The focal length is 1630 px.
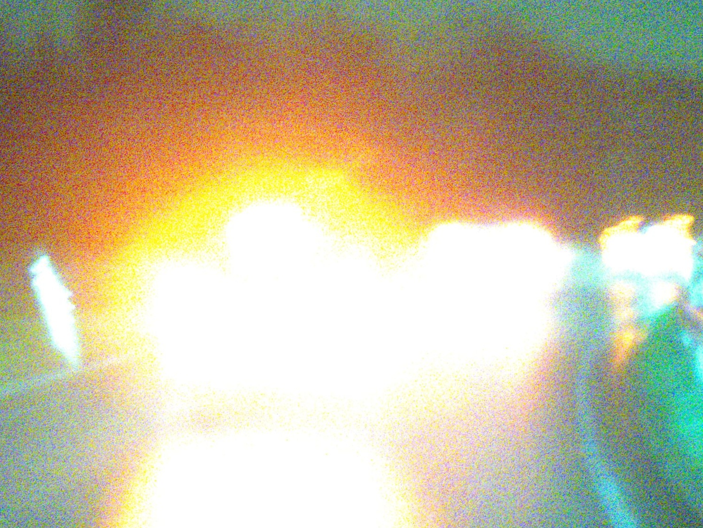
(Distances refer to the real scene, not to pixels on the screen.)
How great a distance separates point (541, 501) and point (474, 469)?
104 centimetres

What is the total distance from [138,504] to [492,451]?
314 centimetres

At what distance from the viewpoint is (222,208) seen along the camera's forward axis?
11791 millimetres

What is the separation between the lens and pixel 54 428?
475 inches

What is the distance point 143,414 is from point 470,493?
11.4 feet

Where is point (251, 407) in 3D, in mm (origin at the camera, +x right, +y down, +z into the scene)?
(-728, 1033, 11848)

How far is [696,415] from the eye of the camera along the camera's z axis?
12.2m

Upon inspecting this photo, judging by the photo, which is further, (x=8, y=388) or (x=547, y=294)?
(x=547, y=294)

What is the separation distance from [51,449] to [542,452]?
10.8 ft

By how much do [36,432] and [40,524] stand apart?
356 cm

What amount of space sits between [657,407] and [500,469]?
3385 millimetres

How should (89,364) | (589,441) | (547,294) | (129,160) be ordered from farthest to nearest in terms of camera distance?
(129,160)
(547,294)
(89,364)
(589,441)

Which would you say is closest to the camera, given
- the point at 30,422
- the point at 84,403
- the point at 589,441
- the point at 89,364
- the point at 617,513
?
the point at 617,513

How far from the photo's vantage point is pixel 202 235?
39.4ft

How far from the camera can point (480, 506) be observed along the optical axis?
885cm

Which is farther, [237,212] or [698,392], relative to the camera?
[698,392]

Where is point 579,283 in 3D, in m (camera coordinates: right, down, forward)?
(3.84, 0.32, 27.46)

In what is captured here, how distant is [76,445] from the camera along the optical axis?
441 inches

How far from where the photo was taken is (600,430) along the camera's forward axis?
38.9 feet

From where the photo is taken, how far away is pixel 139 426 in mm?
11746

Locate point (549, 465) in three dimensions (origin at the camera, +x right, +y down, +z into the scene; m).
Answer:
(1.28, 1.29, 10.51)

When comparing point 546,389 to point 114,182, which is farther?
point 114,182

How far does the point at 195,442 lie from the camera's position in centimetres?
1155
